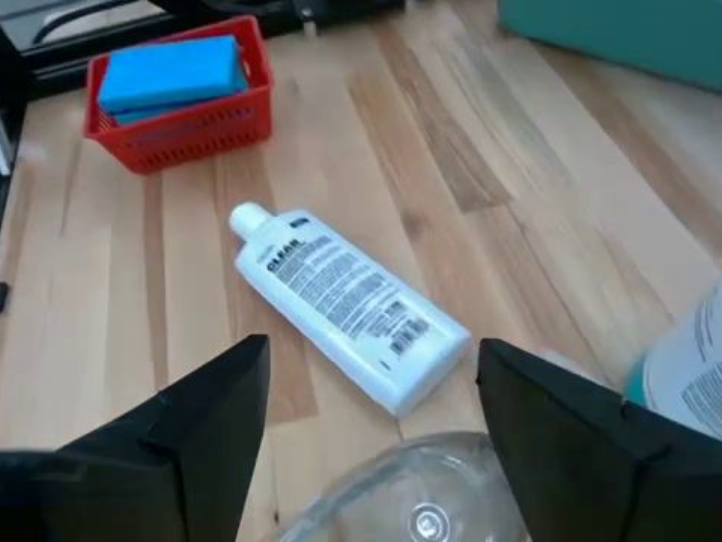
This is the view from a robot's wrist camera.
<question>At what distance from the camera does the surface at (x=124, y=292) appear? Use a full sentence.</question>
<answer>Measured from the camera, the surface at (x=124, y=292) is 34.7 centimeters away.</answer>
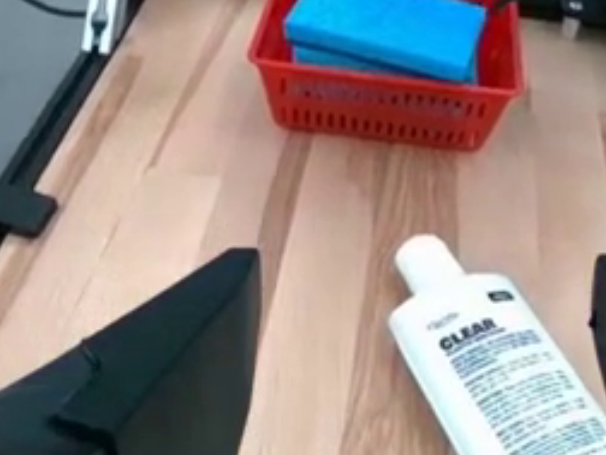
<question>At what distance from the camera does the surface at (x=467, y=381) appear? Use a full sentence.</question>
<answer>Measured from the camera, the surface at (x=467, y=381) is 32.9 centimeters away.</answer>
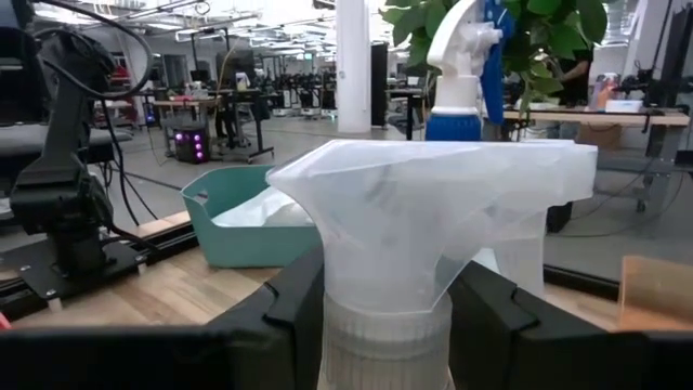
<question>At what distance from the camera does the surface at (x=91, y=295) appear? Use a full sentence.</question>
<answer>Measured from the camera, the surface at (x=91, y=295) is 47.6 centimeters away.</answer>
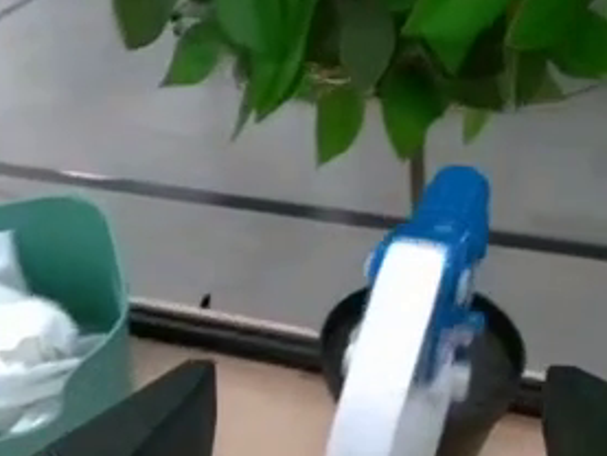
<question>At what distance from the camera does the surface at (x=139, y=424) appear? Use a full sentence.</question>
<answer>Measured from the camera, the surface at (x=139, y=424) is 8.1 centimeters away.</answer>
